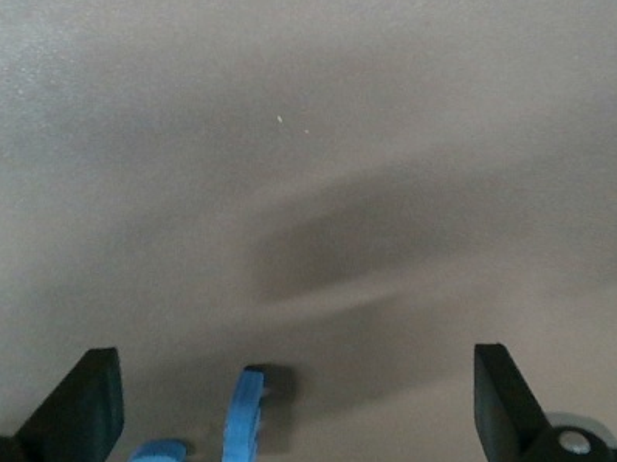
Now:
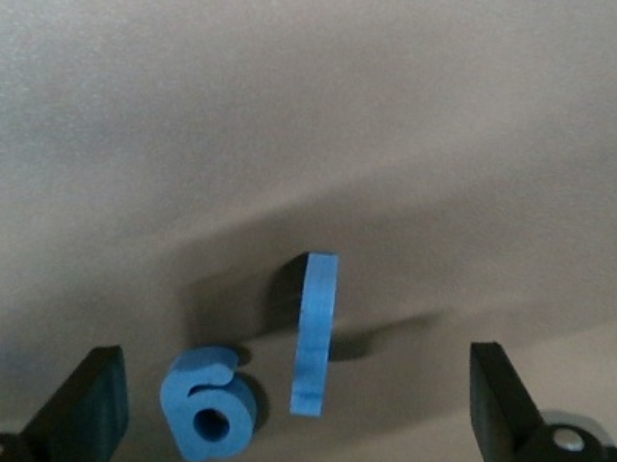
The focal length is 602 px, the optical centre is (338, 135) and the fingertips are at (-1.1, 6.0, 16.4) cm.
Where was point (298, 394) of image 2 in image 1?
out of view
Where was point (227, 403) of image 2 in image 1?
out of view
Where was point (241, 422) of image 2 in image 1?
out of view
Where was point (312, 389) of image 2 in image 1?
out of view
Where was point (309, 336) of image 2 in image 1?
[233, 446]
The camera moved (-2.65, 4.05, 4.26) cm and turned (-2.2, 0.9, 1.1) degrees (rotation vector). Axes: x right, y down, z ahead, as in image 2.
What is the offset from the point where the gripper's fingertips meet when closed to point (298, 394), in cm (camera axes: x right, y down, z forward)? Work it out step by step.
Same point in image 1: out of view, so can't triangulate
Estimated depth ≈ 14.9 cm
Right of the camera = (x − centre x) × depth / focal length = (298 − 338) × 14.9 / 602 = -1.0 cm
Down from the camera = (y − centre y) × depth / focal length = (394 − 135) × 14.9 / 602 = 6.4 cm
Offset = (right, down, depth) − fingertips = (-1.0, 6.4, 14.9) − (-1.1, 6.0, 16.4) = (0.1, 0.4, -1.5) cm
Between the fingers? yes
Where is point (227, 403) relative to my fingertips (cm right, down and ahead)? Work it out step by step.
Same point in image 1: out of view, so can't triangulate
Estimated depth ≈ 16.7 cm
Right of the camera = (x − centre x) × depth / focal length = (227 − 338) × 16.7 / 602 = -3.1 cm
Down from the camera = (y − centre y) × depth / focal length = (403 − 135) × 16.7 / 602 = 7.4 cm
Offset = (right, down, depth) − fingertips = (-3.1, 7.4, 16.7) − (-1.1, 6.0, 16.4) = (-2.0, 1.4, 0.3) cm
Between the fingers? maybe
